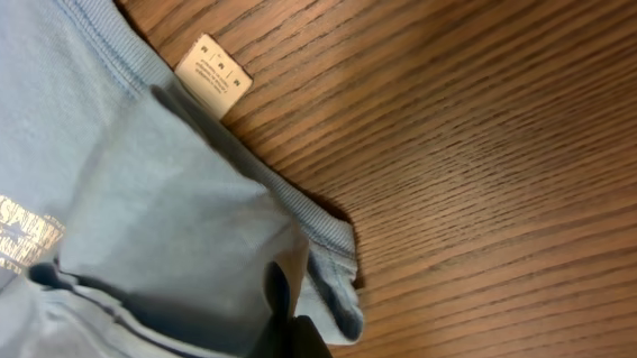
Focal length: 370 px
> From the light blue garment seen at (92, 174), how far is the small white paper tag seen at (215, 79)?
0.087m
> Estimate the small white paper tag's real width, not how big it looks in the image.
0.026m
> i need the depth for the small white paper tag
0.148m
